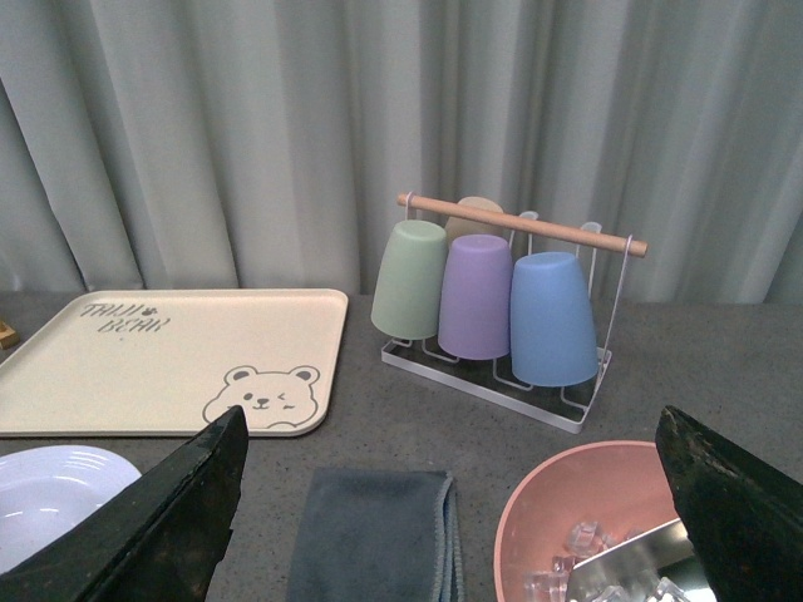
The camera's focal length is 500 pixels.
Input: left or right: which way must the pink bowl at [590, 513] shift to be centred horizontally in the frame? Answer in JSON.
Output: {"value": "left"}
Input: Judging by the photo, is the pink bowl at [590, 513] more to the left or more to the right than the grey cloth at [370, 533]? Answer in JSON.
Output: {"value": "right"}
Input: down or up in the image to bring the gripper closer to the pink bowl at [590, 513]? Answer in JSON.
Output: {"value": "down"}
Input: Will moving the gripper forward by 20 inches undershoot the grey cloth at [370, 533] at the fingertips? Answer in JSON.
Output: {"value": false}
